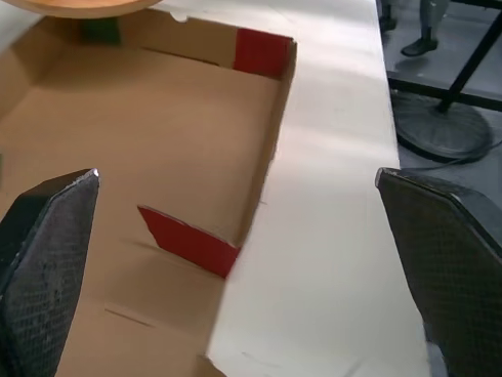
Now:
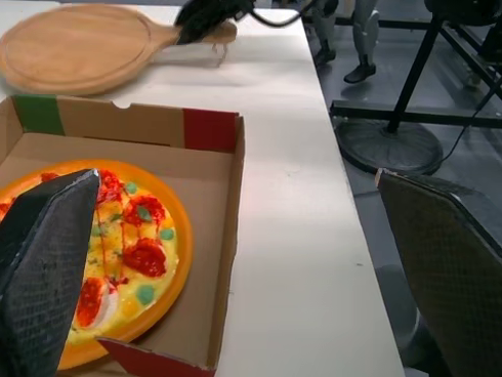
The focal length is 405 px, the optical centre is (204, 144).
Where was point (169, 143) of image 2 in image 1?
[218, 63]
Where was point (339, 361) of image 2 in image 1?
[355, 274]
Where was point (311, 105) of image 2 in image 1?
[367, 49]
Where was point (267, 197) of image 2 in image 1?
[308, 125]
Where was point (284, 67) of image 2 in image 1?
[344, 9]
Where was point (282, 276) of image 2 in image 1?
[311, 194]
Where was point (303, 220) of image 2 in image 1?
[340, 151]
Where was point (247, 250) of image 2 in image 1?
[281, 167]
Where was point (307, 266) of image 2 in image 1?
[338, 191]
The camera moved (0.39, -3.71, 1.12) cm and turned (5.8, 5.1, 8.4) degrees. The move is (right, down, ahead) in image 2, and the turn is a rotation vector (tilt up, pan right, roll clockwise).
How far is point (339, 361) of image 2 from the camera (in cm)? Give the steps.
In image 1: (355, 274)
Lens distortion: small
With the camera's turn undone = (355, 274) rotated by (-5.8, -5.1, -8.4) degrees = (340, 295)
Parallax in y = 295 − 361 = -66 px
Pixels from centre = 295 − 144 = 151 px
Depth = (focal length × move down − pixels from centre × move ahead) / parallax = (405 × (-3.71) − 151 × 1.12) / (-66) = (-1502.55 − 169.12) / (-66) = -1671.67 / (-66) = 25.3 cm
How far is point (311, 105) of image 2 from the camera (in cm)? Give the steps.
In image 1: (367, 49)
Lens distortion: small
With the camera's turn undone = (367, 49) rotated by (-5.8, -5.1, -8.4) degrees = (312, 74)
Parallax in y = 74 − 105 = -31 px
Pixels from centre = 74 − 144 = -70 px
Depth = (focal length × move down − pixels from centre × move ahead) / parallax = (405 × (-3.71) − (-70) × 1.12) / (-31) = (-1502.55 − (-78.4)) / (-31) = -1424.15 / (-31) = 45.9 cm
